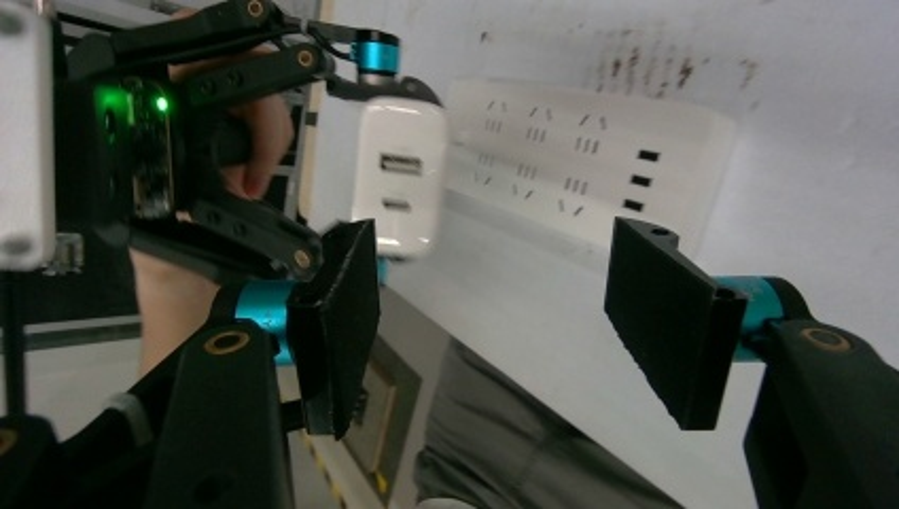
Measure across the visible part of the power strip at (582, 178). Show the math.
True span ~ 8.8 cm
Edges: (574, 236), (594, 93)
Apparent span = sqrt((594 - 574)**2 + (236 - 93)**2) = 144 px
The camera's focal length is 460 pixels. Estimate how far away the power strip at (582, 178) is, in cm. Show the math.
Depth = focal length * true span / apparent span = 460 * 8.8 / 144 = 28.1 cm
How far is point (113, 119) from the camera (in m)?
0.152
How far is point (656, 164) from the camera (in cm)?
25.0
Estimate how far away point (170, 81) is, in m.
0.168
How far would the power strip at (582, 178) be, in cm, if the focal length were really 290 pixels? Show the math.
Depth = focal length * true span / apparent span = 290 * 8.8 / 144 = 17.7 cm
